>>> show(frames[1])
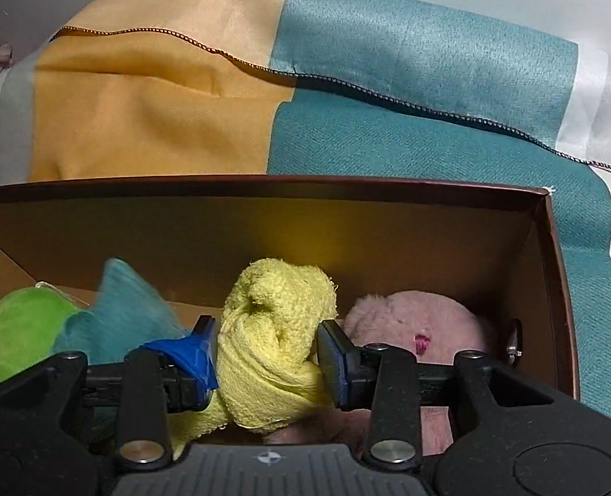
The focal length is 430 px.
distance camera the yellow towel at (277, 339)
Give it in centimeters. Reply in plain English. Its depth is about 13.0 cm.
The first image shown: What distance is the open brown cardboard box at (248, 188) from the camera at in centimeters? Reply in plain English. Estimated at 15.8 cm.
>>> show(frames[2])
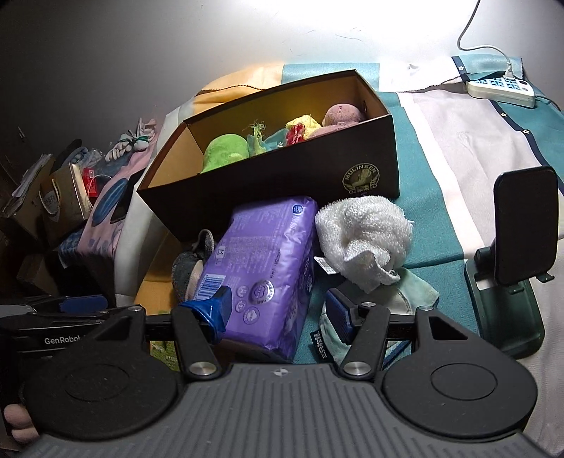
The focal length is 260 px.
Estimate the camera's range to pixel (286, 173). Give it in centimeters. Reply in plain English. Somewhere near 26.6 cm.
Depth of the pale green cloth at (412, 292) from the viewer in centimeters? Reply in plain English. Its depth is about 20.8 cm.
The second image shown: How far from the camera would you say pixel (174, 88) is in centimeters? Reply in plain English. The camera is 66.7 cm from pixel (174, 88).
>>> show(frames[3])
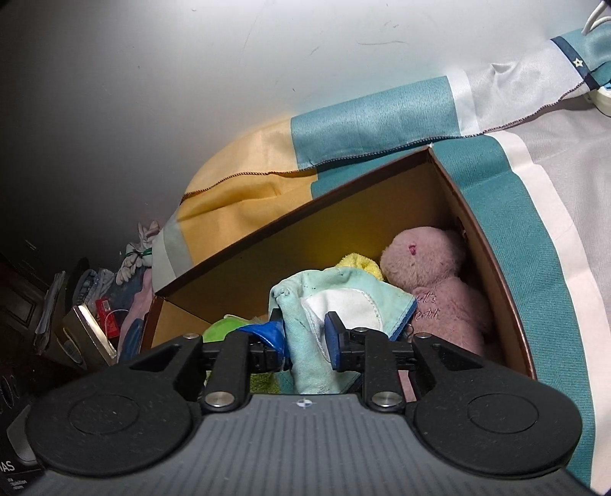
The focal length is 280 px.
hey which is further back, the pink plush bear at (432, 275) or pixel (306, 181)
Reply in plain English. The farther one is pixel (306, 181).
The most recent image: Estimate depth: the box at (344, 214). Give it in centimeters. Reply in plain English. Somewhere near 21.9 cm.
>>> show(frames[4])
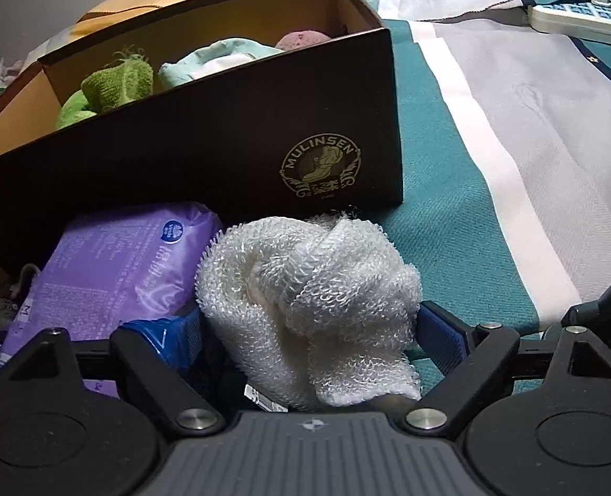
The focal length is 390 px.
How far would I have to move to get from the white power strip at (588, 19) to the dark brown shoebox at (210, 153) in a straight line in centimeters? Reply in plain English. Close to 48.0 cm.
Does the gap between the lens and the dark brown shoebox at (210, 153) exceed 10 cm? Yes.
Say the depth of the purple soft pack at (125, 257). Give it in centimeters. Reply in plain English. Maybe 15.8 cm.
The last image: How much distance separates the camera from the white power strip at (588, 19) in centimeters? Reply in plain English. 32.7 cm, roughly.
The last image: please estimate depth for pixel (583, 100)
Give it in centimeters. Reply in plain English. Around 26.8 cm.
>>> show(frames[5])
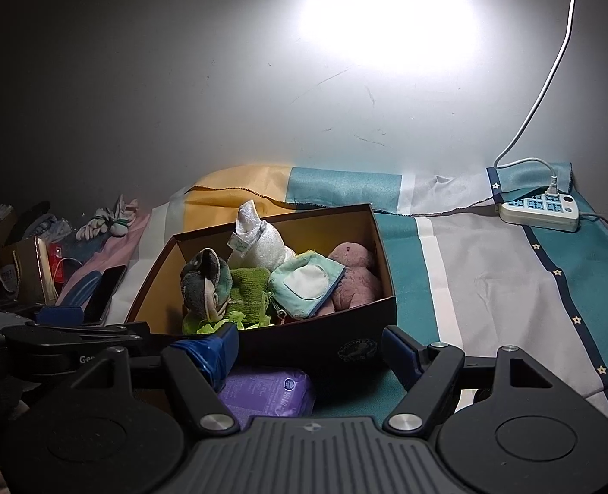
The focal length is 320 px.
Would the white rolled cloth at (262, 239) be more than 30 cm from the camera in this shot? Yes.
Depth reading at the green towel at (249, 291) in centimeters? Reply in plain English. Somewhere near 40.3 cm.
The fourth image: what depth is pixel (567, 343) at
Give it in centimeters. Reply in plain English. Depth: 7.7 cm.
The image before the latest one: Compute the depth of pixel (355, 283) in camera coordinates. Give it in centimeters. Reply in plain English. Depth: 11.2 cm.
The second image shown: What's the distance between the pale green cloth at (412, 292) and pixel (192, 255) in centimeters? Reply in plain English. Looks like 24.8 cm.
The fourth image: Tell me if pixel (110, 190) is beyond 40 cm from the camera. No.
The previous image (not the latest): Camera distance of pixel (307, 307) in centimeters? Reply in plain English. The depth is 11.3 cm.
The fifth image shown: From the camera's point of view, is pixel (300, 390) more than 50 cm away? No.
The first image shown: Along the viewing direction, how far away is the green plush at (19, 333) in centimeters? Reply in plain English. Estimated at 17.7 cm.
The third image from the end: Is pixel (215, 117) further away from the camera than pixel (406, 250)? Yes.
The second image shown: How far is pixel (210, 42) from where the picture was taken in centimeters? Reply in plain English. I'd say 54.8 cm.
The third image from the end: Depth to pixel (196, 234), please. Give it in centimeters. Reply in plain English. It's roughly 43.4 cm from the lens.
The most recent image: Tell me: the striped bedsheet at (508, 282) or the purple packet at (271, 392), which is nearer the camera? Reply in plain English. The purple packet.
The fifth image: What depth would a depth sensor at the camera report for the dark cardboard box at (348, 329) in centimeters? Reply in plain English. About 31.0 cm from the camera.
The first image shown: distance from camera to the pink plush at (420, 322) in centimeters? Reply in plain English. It's roughly 16.3 cm from the lens.
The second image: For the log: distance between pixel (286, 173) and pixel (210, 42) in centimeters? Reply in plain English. I'd say 55.2 cm.
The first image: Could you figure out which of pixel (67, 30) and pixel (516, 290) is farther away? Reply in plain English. Pixel (67, 30) is deeper.
